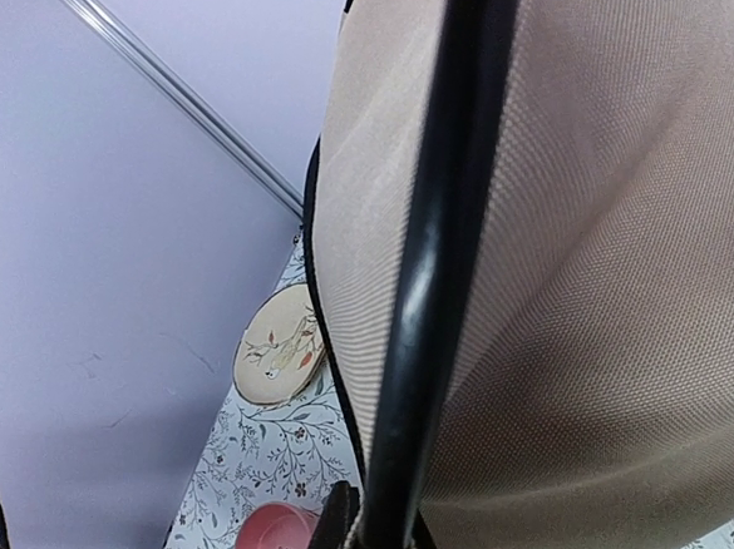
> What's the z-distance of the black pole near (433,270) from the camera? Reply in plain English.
The z-distance from the camera to the black pole near (433,270) is 45 mm.
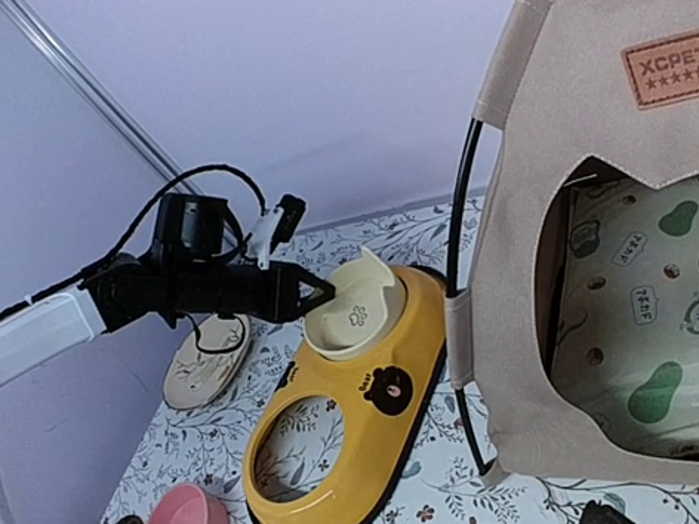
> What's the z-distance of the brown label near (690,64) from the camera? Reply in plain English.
The z-distance from the camera to the brown label near (690,64) is 184 mm.
